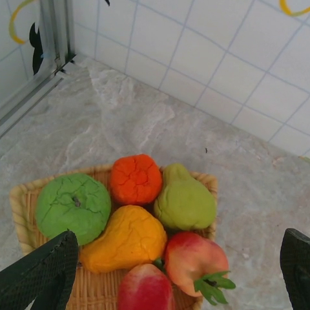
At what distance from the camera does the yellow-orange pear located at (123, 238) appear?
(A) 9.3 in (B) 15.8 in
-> (A)
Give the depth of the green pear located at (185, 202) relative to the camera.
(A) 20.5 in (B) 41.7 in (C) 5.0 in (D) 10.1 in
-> (D)
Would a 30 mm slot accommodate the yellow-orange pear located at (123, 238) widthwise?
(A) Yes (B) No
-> (B)
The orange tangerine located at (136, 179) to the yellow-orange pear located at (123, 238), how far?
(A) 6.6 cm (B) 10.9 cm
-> (A)
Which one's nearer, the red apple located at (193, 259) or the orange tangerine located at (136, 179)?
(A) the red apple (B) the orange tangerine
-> (A)
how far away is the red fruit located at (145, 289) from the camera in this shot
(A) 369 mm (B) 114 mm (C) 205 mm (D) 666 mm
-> (C)
